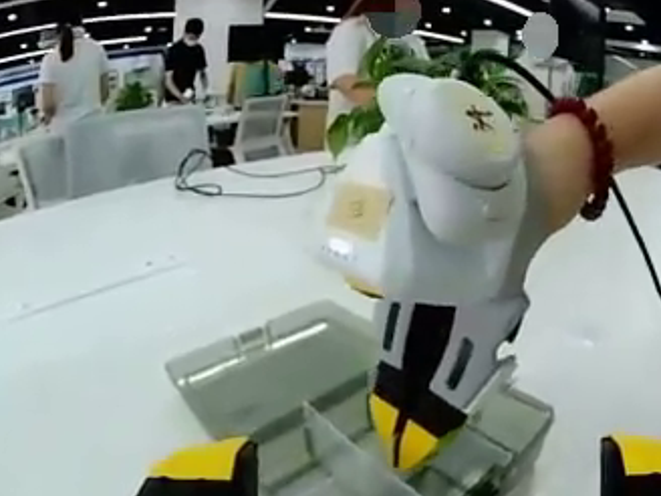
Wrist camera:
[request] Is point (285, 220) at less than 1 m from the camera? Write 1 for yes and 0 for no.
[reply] 1
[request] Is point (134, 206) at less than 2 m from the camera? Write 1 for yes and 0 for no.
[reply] 1
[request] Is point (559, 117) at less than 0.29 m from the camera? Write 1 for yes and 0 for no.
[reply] 1
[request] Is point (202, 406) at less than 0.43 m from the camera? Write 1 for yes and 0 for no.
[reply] 1
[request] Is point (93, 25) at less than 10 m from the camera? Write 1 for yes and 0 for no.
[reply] 1
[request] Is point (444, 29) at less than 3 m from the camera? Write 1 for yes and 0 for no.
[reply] 0
